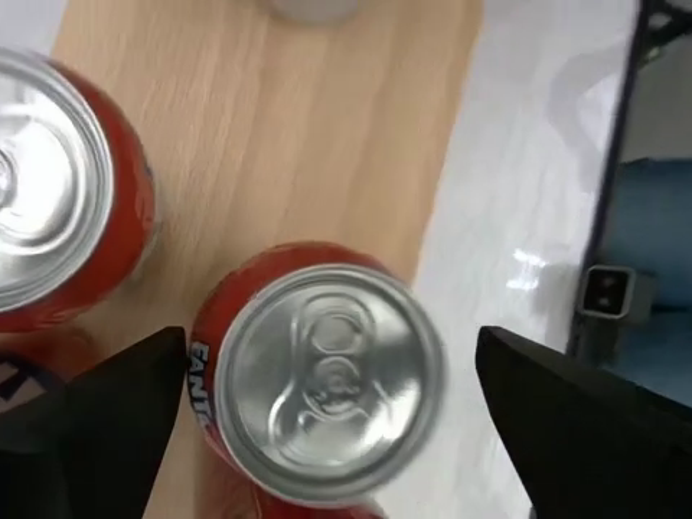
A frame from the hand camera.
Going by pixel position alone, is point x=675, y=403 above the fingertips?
No.
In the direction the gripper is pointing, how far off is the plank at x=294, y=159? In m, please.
Around 0.134 metres forward.
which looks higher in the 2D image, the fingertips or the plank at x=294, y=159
In the 2D image, the plank at x=294, y=159 appears higher than the fingertips.
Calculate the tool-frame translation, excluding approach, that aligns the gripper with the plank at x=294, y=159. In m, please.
The in-plane displacement from the gripper axis to the plank at x=294, y=159 amounts to 0.005 metres left and 0.026 metres up.
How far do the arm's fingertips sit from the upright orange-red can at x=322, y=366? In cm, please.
About 0.5 centimetres from the upright orange-red can at x=322, y=366.
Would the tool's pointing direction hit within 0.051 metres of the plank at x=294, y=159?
yes
